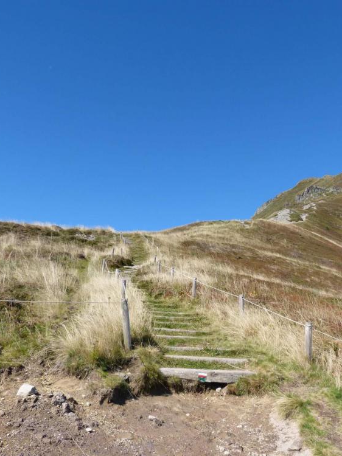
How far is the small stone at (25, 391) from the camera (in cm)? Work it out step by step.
Endpoints: (16, 392), (38, 392)
Real size ≈ 34.9 cm
Apparent size = 38 - 16 = 22 px
Focal length ≈ 360 px
Distance = focal length · real size / apparent size = 360 · 34.9 / 22 = 571.1 cm
